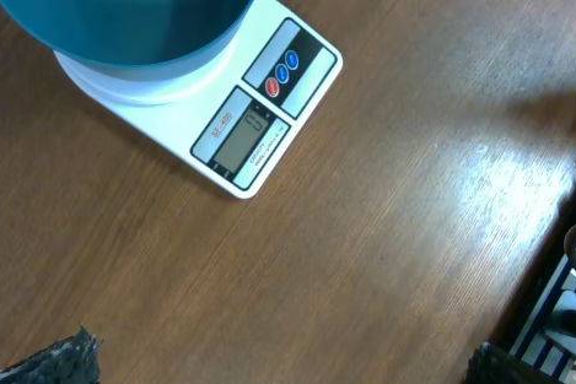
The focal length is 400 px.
* **jaw tips to the white scale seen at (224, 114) forward along the gripper's axis:** 0.253 m.
* **left/right shift for the white scale:** 0.052 m to the left.
* **the white scale vertical displacement from fingertip boresight, wrist camera:** 0.009 m up.
